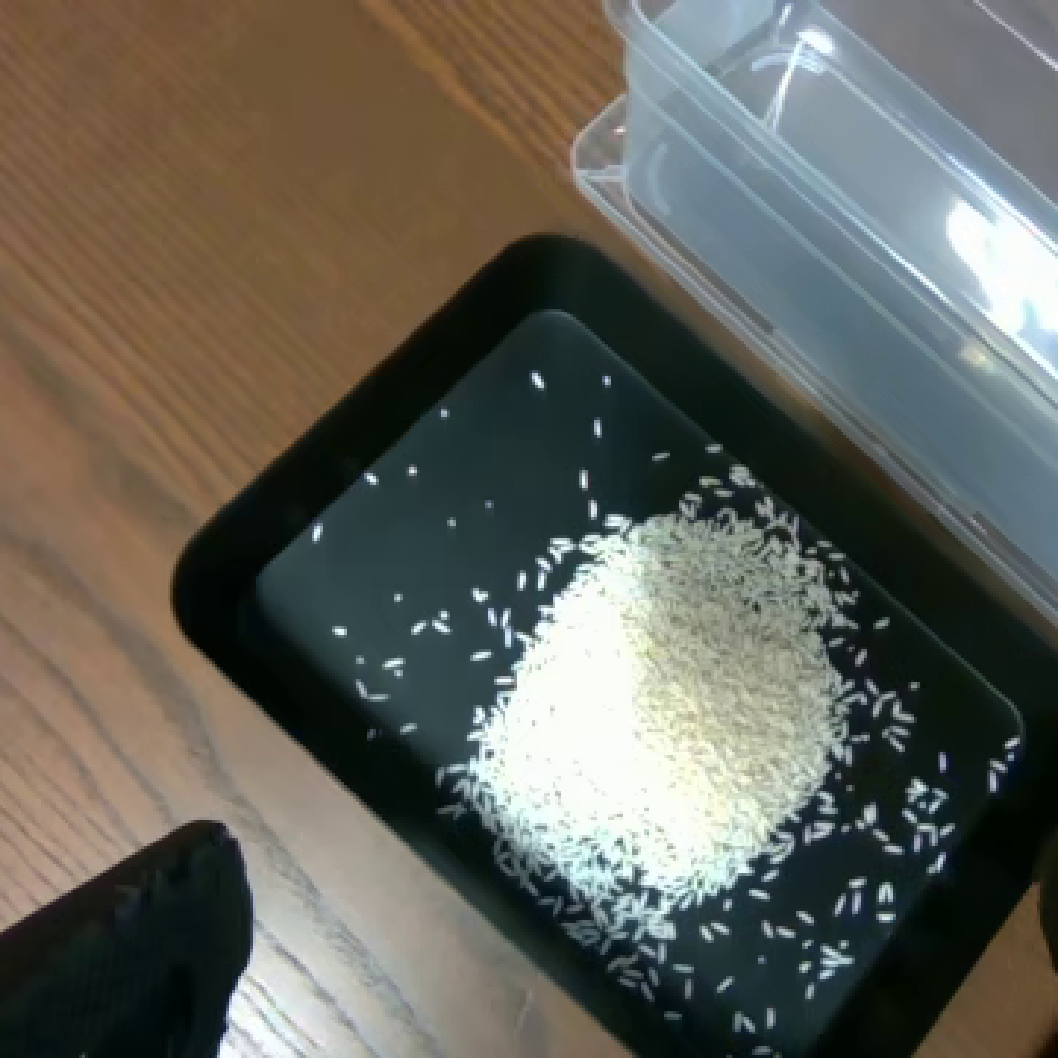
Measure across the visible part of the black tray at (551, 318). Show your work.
Actual size: about 28.4 cm
Opposite edges: (347, 395), (968, 966)
Apparent size = sqrt((968 - 347)^2 + (966 - 395)^2) = 844 px
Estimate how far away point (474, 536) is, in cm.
34.5
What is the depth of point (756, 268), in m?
0.36
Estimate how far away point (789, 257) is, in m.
0.33
